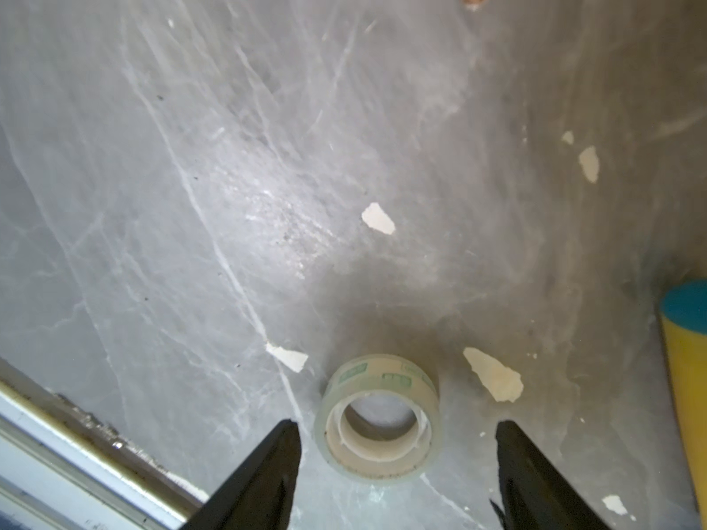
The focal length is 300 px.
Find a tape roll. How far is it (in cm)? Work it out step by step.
Pixel: (372, 460)
Opposite edges: (378, 354), (378, 483)
Span in pixels = 483 − 354 = 129 px
True span ≈ 4.3 cm
Depth = focal length × true span ÷ span in pixels = 300 × 4.3 ÷ 129 = 10.0 cm
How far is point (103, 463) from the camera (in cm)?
11.8
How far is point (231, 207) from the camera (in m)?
0.089
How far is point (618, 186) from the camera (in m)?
0.083
